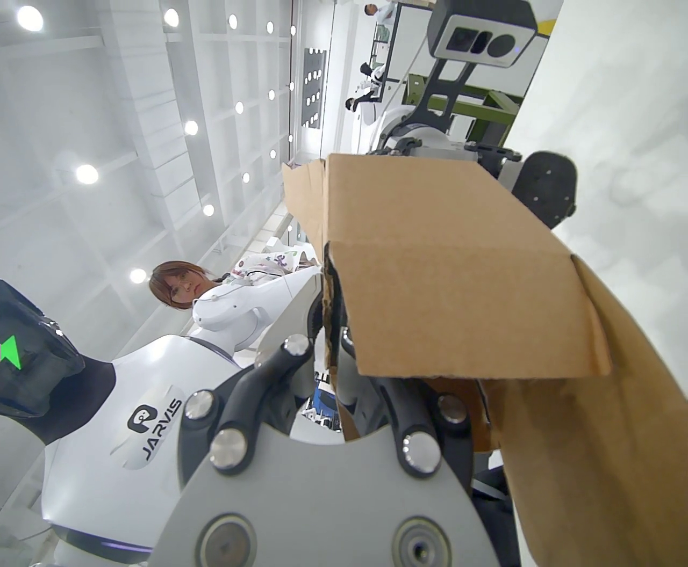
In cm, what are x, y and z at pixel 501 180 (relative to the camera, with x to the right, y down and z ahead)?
(12.1, -6.6, 18.1)

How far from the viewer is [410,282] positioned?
0.234 ft

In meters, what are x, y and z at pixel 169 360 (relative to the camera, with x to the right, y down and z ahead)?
(-0.259, 0.141, 0.383)

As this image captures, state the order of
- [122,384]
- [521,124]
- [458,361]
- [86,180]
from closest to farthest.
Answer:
[458,361]
[122,384]
[521,124]
[86,180]

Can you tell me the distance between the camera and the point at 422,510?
0.146 ft

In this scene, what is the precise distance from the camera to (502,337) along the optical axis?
64mm

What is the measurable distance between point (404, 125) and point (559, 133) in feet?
0.773

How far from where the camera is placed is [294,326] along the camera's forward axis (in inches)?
3.85

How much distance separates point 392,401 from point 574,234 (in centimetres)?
34.1

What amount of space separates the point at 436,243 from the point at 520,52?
0.622ft

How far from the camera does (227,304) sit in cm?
49.5

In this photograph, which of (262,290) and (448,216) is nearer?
(448,216)

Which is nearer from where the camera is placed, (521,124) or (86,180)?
(521,124)

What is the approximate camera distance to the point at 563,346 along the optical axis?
0.210ft

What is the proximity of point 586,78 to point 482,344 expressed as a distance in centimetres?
41.5

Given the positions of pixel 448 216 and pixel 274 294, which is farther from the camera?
pixel 274 294

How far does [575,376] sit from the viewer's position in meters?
0.060

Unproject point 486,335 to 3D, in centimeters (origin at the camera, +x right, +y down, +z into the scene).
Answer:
(3.9, 1.7, 6.4)

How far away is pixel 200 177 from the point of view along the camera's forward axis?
472.6cm

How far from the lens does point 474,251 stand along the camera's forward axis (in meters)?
0.079

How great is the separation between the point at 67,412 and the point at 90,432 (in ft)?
0.221

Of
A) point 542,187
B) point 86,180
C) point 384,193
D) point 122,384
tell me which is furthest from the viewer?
point 86,180

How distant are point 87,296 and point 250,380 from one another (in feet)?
15.868
